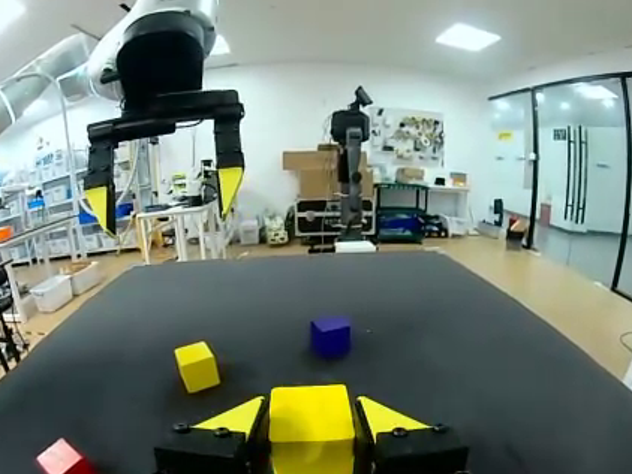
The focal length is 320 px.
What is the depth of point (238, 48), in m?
3.023
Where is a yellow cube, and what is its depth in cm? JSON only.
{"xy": [195, 358], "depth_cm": 24.9}
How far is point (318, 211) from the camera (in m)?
3.638
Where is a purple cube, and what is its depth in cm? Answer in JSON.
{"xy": [328, 331], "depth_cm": 29.4}
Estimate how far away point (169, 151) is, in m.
3.688
